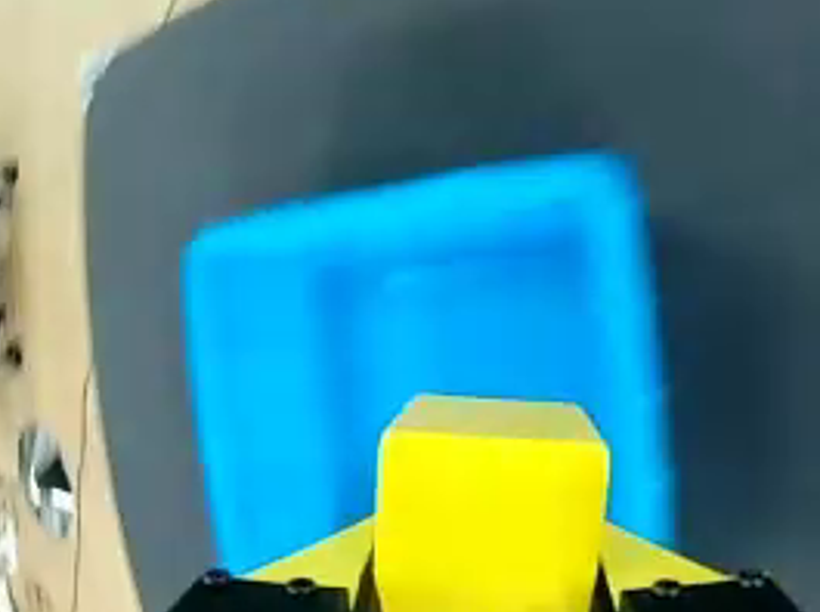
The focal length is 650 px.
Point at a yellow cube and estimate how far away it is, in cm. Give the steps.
Pixel: (490, 483)
Edge pixels: (375, 511), (601, 525)
Span in the image = √((601 - 375)² + (525 - 511)²) = 226 px
Physical span ≈ 3.4 cm
Distance = focal length · physical span / span in the image = 650 · 3.4 / 226 = 9.8 cm
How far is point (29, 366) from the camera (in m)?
1.580
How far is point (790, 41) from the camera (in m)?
0.223
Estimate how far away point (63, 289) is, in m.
1.497
